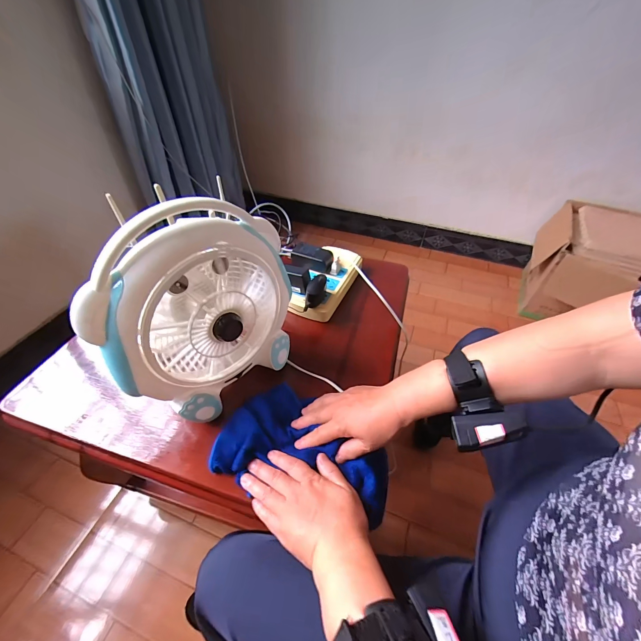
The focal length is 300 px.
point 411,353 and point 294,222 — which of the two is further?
point 294,222

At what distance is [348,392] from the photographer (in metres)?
0.399

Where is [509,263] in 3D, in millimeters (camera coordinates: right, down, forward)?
(964, -292, 1547)

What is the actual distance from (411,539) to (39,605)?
0.858 metres

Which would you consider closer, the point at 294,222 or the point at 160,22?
the point at 160,22

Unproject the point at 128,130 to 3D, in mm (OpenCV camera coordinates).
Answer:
(-674, -666, 1064)

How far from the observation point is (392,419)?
346 millimetres

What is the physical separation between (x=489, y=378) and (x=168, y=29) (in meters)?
1.395

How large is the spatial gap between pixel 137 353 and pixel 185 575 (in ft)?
2.297

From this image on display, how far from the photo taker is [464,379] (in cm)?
30.6

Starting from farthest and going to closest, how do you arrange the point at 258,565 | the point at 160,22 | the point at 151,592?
the point at 160,22 → the point at 151,592 → the point at 258,565

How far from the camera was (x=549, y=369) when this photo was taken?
11.50 inches

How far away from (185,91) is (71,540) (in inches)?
56.62

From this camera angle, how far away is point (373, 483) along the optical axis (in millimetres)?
370

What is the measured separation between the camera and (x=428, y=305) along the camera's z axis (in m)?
1.343

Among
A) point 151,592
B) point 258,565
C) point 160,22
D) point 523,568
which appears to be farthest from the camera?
point 160,22

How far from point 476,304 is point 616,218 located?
22.18 inches

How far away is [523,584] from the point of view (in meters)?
0.259

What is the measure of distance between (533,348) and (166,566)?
0.916 m

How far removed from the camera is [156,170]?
3.858 ft

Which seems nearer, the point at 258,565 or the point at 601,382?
the point at 601,382

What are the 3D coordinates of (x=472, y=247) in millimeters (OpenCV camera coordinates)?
(796, -382, 1583)

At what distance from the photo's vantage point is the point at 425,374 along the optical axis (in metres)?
0.345
